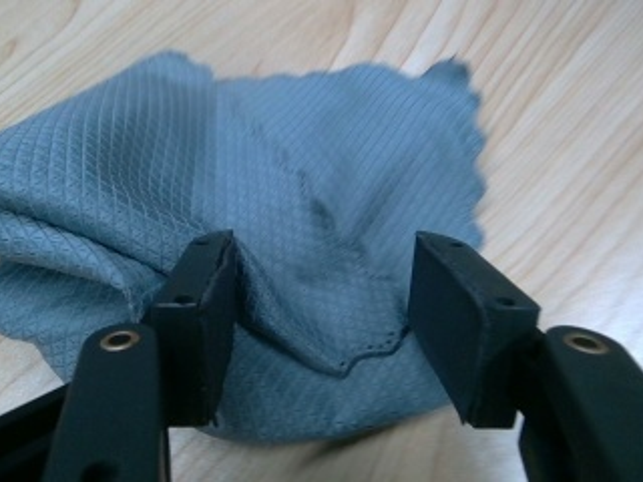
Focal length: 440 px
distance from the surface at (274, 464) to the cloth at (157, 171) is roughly 0.073 m
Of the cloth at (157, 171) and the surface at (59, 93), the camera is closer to the cloth at (157, 171).
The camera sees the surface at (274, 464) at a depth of 0.092 m.
